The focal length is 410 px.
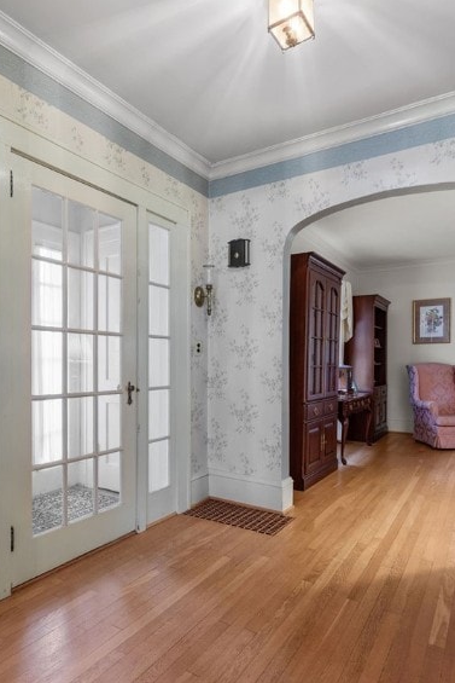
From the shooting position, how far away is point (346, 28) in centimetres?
198

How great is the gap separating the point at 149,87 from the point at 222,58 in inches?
19.5

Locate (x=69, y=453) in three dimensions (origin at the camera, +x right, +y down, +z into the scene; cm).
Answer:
(-88, 63, 227)

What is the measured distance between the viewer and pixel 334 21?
1.94 metres

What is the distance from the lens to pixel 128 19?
1.95 m

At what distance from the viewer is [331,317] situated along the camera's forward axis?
4.26 meters

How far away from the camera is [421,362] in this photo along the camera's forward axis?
6.47m

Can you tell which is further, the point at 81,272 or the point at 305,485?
the point at 305,485

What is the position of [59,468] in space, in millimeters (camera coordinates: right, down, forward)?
(-915, 696, 2216)

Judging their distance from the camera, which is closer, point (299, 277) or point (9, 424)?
point (9, 424)

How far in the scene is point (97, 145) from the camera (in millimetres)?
2457

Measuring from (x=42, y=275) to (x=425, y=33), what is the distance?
2.25m

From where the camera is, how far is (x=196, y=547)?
2.46 metres

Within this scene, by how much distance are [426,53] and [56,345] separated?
2.45 meters

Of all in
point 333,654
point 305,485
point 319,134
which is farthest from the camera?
point 305,485

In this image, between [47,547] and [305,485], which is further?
[305,485]

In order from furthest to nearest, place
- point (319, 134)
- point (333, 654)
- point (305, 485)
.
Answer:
1. point (305, 485)
2. point (319, 134)
3. point (333, 654)

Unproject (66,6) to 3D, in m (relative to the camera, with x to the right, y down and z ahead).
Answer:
(-0.72, -1.48, 1.89)

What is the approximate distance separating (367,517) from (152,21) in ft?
10.6

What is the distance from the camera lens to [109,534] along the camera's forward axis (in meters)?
2.47

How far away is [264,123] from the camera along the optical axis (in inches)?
111

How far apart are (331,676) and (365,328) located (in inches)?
196

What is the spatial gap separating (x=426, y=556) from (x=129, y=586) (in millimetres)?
1693
